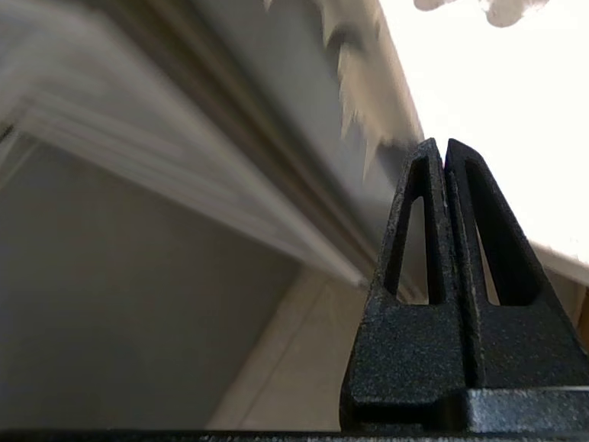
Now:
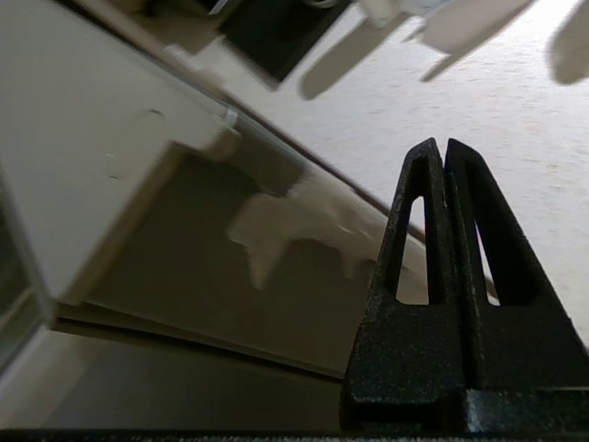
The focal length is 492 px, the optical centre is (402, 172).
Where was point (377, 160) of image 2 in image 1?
hidden
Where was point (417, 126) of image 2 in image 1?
hidden
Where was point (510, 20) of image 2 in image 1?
out of view
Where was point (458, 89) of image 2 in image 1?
hidden
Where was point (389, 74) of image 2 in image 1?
hidden
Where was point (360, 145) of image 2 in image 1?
hidden
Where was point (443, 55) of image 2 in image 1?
out of view
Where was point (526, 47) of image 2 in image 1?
out of view
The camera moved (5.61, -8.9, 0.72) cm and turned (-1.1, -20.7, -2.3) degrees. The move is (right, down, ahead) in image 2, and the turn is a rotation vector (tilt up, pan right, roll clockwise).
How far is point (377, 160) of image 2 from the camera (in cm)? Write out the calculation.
In image 1: hidden, so can't triangulate
Estimated depth ≈ 52.7 cm
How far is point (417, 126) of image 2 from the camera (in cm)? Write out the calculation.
In image 1: hidden, so can't triangulate
Estimated depth ≈ 52.1 cm
